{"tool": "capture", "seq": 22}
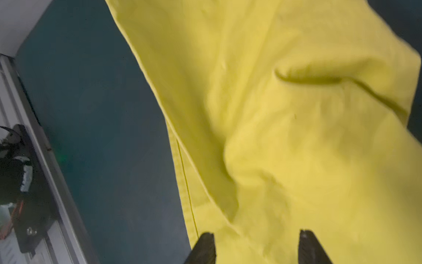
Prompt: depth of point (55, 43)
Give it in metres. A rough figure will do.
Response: 0.51 metres

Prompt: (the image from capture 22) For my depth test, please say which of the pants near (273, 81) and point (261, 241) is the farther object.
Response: Point (261, 241)

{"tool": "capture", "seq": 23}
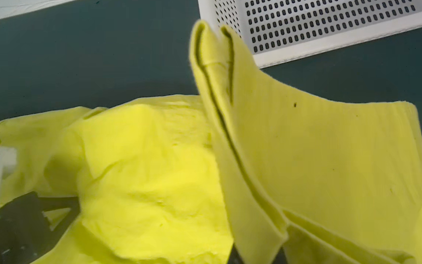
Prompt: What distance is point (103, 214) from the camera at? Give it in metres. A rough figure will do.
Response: 0.37 metres

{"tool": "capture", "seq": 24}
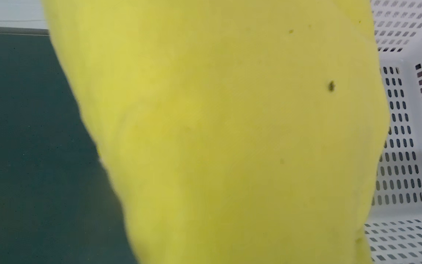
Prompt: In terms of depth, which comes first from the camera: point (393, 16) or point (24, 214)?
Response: Point (393, 16)

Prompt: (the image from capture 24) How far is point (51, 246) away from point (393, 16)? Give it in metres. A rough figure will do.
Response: 0.45 metres

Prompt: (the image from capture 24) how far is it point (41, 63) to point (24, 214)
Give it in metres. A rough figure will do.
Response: 0.16 metres

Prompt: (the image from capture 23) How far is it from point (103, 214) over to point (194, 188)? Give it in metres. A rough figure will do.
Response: 0.13 metres

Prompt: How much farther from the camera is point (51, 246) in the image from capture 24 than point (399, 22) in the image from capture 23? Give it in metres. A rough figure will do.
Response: 0.05 metres

